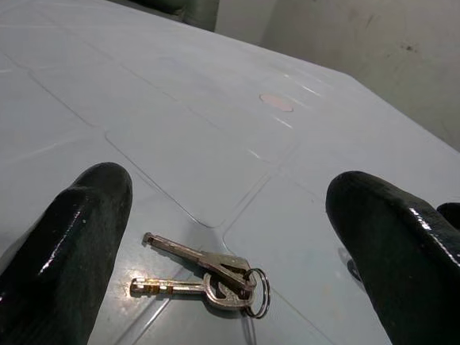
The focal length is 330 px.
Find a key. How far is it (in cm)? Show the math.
Pixel: (224, 299)
Opposite edges: (143, 278), (253, 298)
Size in the image = √((253 - 143)² + (298 - 278)²) = 112 px
Real size ≈ 5.1 cm
Distance = focal length · real size / size in the image = 330 · 5.1 / 112 = 15.0 cm
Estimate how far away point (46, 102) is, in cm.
23.8
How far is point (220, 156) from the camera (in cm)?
25.7
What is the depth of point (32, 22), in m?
0.385
